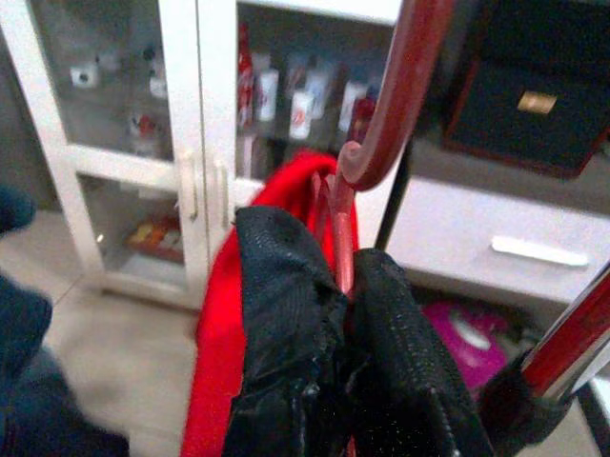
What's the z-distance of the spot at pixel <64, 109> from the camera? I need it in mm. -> 778
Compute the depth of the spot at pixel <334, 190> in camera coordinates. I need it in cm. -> 10
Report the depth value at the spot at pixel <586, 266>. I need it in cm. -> 76
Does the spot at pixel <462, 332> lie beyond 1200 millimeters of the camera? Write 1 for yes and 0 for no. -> 0
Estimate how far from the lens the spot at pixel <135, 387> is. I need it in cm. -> 87
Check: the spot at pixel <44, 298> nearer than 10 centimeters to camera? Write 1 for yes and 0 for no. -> 0
